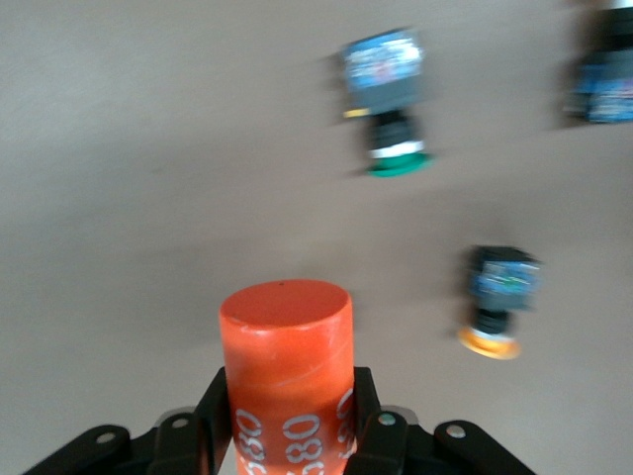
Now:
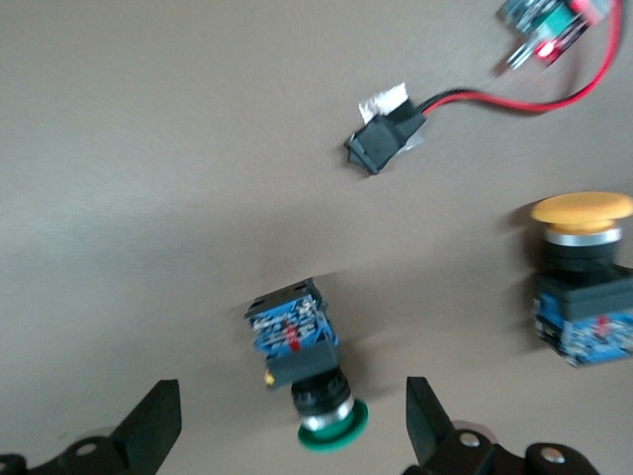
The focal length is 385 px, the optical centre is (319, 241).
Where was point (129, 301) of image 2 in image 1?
[230, 35]
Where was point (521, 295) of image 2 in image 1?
[561, 75]
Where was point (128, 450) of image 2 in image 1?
on the gripper
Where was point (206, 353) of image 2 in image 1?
[292, 97]
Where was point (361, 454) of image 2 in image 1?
[404, 206]
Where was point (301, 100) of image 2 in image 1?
out of view
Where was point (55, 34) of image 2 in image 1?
out of view
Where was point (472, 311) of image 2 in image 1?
[519, 84]
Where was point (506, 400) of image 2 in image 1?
[527, 170]
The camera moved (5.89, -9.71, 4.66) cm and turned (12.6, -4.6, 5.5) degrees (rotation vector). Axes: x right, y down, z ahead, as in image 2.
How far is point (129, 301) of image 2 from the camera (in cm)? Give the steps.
In image 1: (230, 35)
Lens distortion: small
Corrected for the turn = (230, 35) rotated by (-12.6, 4.6, -5.5) degrees = (254, 143)
Disparity in y = 143 - 301 = -158 px
Pixels from centre = 143 - 241 = -98 px
Depth = (focal length · move down - pixels from centre · move ahead) / disparity = (385 · (-9.71) - (-98) · 4.66) / (-158) = (-3738.35 - (-456.68)) / (-158) = -3281.67 / (-158) = 20.8 cm
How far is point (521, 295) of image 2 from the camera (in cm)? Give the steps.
In image 1: (561, 75)
Lens distortion: small
Corrected for the turn = (561, 75) rotated by (-12.6, 4.6, -5.5) degrees = (573, 139)
Disparity in y = 139 - 295 = -156 px
Pixels from centre = 139 - 241 = -102 px
Depth = (focal length · move down - pixels from centre · move ahead) / disparity = (385 · (-9.71) - (-102) · 4.66) / (-156) = (-3738.35 - (-475.32)) / (-156) = -3263.03 / (-156) = 20.9 cm
